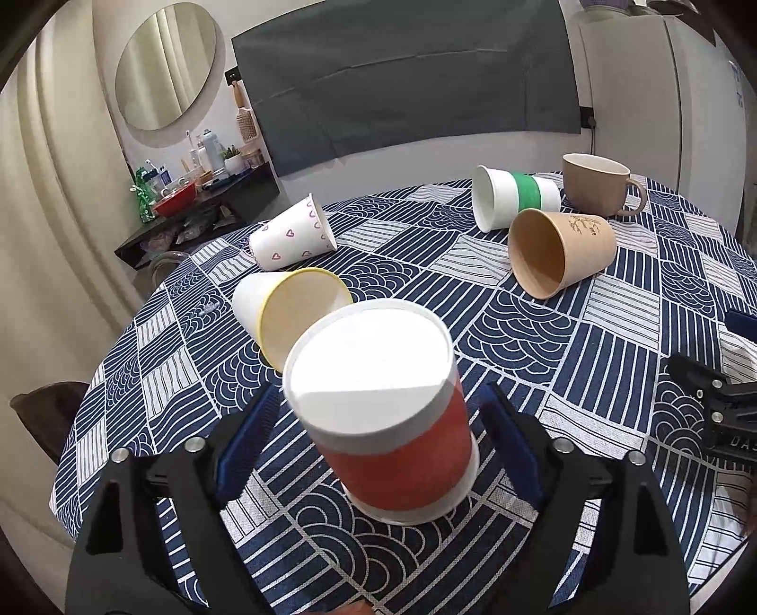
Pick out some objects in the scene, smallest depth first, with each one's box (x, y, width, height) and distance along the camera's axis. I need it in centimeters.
- brown paper cup: [508, 209, 108, 90]; 21.9 cm
- white green striped cup: [472, 166, 89, 66]; 25.4 cm
- beige mug: [563, 153, 85, 64]; 25.6 cm
- white cup pink hearts: [249, 194, 88, 77]; 30.0 cm
- red bowl: [153, 183, 43, 34]; 74.9 cm
- brown chair: [150, 251, 40, 38]; 75.3 cm
- green bottle: [131, 167, 25, 56]; 85.3 cm

